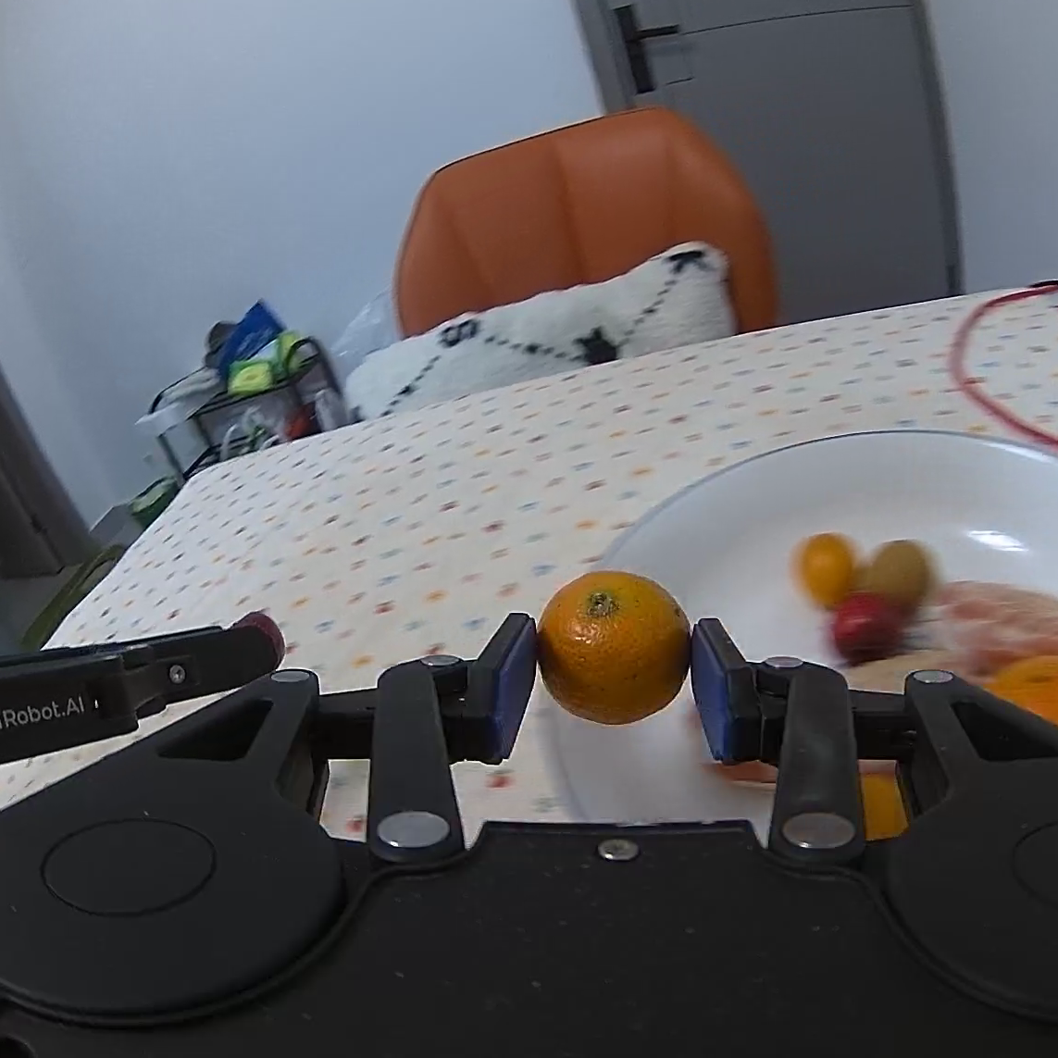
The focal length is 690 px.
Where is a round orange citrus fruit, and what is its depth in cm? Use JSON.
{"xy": [610, 633], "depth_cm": 12.9}
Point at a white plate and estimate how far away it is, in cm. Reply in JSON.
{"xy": [1001, 512], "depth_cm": 23.1}
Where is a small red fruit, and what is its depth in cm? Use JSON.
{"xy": [867, 625], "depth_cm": 20.5}
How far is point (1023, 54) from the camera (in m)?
1.02
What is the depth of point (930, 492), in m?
0.25
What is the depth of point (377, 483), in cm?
43.7
